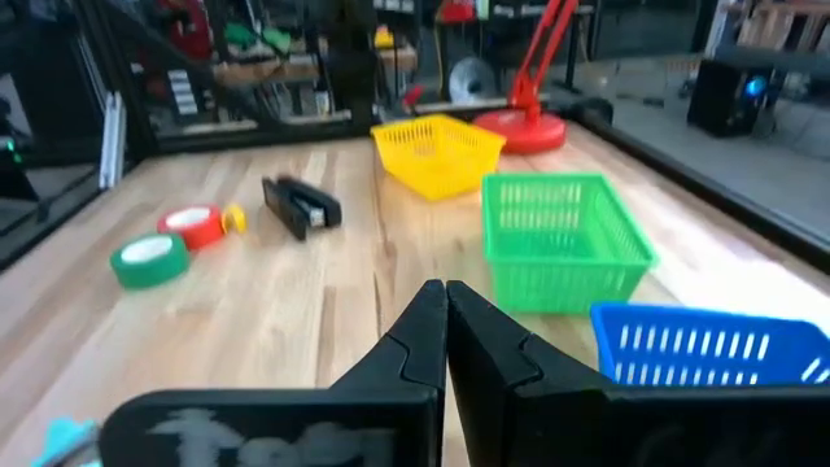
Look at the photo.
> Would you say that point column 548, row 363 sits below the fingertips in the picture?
Yes.
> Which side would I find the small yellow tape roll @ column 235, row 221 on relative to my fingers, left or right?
Left.
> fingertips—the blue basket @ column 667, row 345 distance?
Approx. 20 centimetres.
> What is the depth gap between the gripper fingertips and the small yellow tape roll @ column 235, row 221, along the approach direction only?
Approx. 33 centimetres.
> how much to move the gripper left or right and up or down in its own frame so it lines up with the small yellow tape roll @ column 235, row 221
20 centimetres left, 9 centimetres down.
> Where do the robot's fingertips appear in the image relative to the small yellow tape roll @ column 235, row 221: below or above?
Below.
